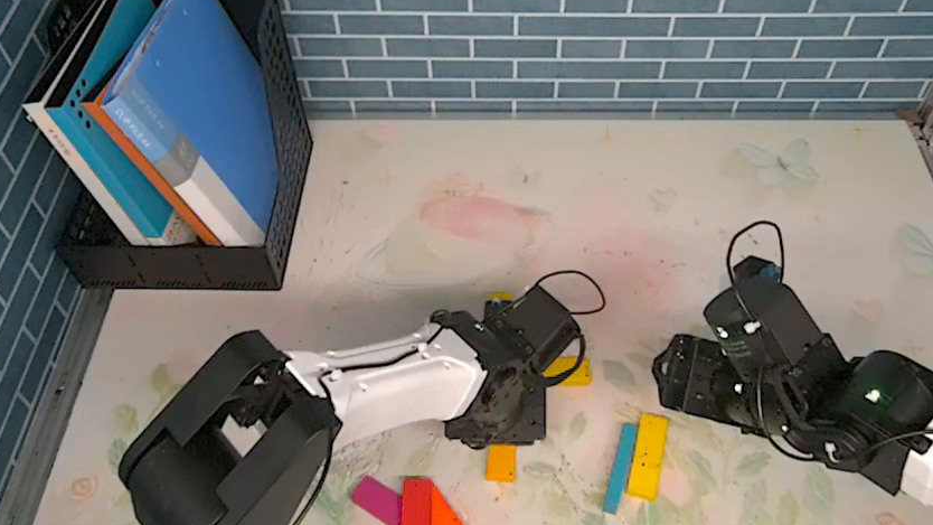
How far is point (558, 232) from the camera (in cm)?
111.3
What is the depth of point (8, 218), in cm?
93.0
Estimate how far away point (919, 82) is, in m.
1.243
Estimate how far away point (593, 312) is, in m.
0.868
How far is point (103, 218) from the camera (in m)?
0.952
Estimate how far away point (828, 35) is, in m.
1.163
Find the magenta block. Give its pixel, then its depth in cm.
(369, 496), 87.2 cm
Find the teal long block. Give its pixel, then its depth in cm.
(624, 453), 87.7 cm
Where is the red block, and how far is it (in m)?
(417, 515), 0.843 m
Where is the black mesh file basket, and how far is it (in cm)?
(94, 244), 105.3 cm
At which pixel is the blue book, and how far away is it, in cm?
(196, 86), 98.1 cm
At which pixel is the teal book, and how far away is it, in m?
(59, 104), 0.815 m
